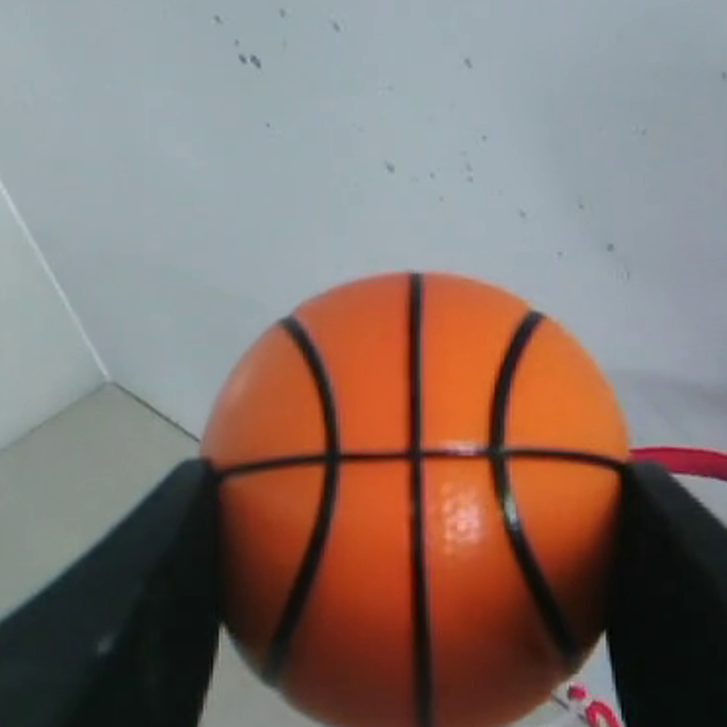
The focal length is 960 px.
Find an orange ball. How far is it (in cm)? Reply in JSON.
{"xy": [415, 563], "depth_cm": 10.0}
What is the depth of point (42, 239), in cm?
80.6
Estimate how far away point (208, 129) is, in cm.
40.9
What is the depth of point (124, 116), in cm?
48.3
